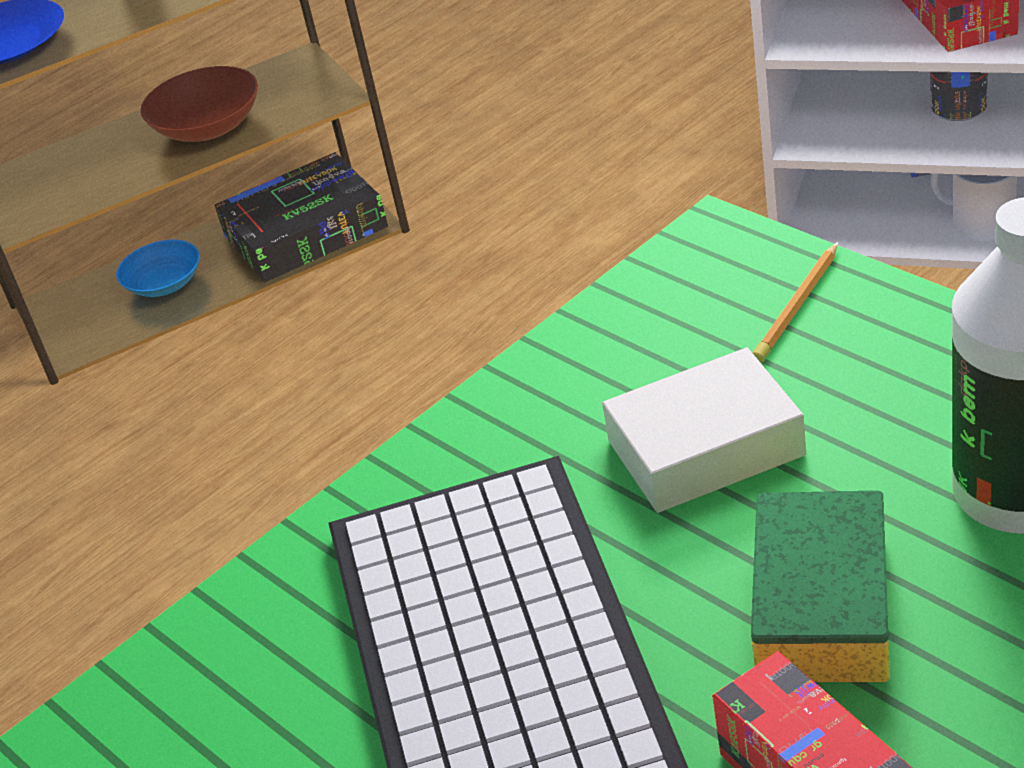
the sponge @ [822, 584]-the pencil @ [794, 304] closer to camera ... the sponge
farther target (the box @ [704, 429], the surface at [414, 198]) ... the surface at [414, 198]
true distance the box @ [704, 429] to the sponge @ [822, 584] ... 13.1 cm
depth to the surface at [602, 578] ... 87.3 cm
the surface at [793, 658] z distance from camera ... 80.8 cm
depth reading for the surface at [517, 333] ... 240.1 cm
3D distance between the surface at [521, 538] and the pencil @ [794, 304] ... 23.9 cm
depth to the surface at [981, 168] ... 224.2 cm
